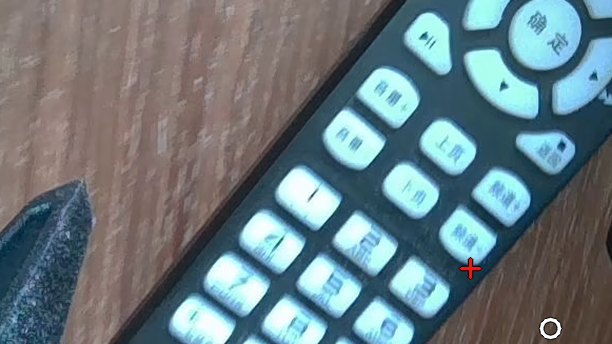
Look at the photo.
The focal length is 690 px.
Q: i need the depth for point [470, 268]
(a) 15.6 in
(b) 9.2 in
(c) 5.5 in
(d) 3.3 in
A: (c)
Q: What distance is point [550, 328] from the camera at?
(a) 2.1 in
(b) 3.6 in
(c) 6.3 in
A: (c)
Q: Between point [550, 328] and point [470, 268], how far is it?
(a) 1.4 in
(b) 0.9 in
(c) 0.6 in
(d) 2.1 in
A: (a)
